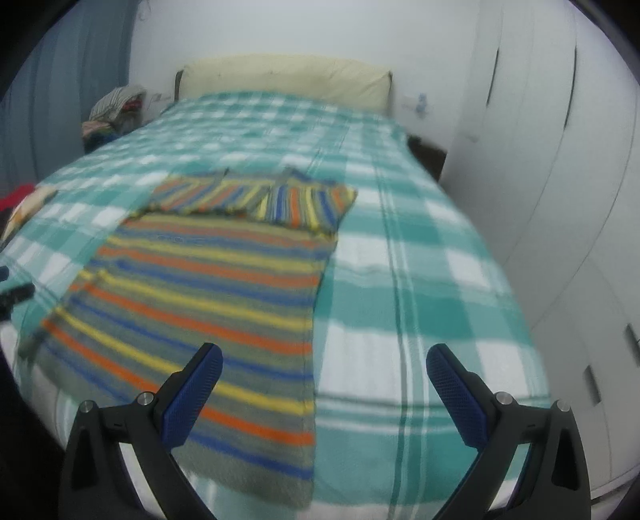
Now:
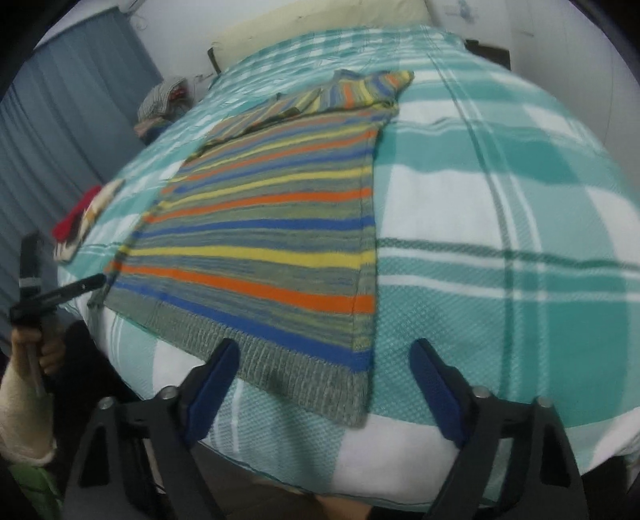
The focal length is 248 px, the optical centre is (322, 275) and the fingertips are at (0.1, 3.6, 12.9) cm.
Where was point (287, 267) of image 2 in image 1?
[246, 405]
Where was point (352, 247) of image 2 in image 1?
[296, 397]
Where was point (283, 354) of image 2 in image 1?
[249, 467]
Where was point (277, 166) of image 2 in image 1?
[225, 288]
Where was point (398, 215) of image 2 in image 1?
[331, 373]
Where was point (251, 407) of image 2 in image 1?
[222, 501]
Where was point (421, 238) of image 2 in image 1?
[347, 394]
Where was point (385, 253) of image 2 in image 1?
[321, 404]
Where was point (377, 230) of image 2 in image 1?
[315, 385]
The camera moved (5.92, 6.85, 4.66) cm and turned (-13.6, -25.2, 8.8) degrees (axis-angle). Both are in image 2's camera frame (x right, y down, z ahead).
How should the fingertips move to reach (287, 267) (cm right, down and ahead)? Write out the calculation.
Same point in image 1: (246, 405)
Lens distortion: too large to triangulate
Depth by eye ~ 15.8 cm
Right of the camera = (x - centre x) * depth / focal length = (287 - 322) * 15.8 / 248 = -2.2 cm
Down from the camera = (y - centre y) * depth / focal length = (267 - 275) * 15.8 / 248 = -0.5 cm
Offset = (right, down, depth) - fingertips = (-2.2, -0.5, 15.8) - (0.1, 3.6, 12.9) = (-2.3, -4.1, 2.9) cm
Between the fingers? no
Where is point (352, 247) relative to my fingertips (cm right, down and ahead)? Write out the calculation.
Same point in image 1: (296, 397)
Lens distortion: too large to triangulate
Depth by eye ~ 15.0 cm
Right of the camera = (x - centre x) * depth / focal length = (352 - 322) * 15.0 / 248 = 1.8 cm
Down from the camera = (y - centre y) * depth / focal length = (247 - 275) * 15.0 / 248 = -1.7 cm
Offset = (right, down, depth) - fingertips = (1.8, -1.7, 15.0) - (0.1, 3.6, 12.9) = (1.7, -5.3, 2.1) cm
Between the fingers? no
